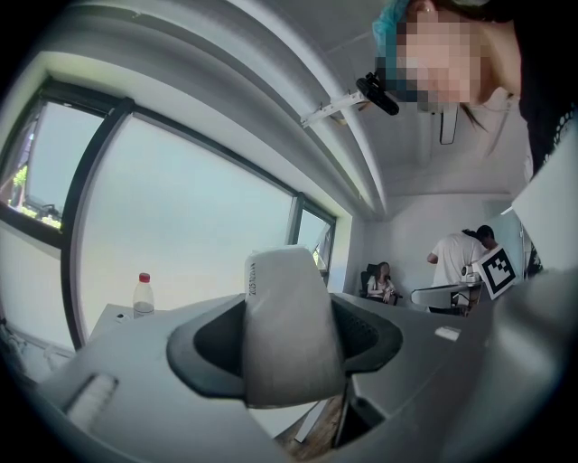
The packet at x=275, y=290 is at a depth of 95 millimetres.
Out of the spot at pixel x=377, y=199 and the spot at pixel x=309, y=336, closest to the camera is the spot at pixel x=309, y=336.
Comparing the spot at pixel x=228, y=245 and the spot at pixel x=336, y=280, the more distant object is the spot at pixel x=336, y=280.
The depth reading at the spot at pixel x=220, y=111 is 563 millimetres.
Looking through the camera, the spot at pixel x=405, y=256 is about 1977 millimetres away.
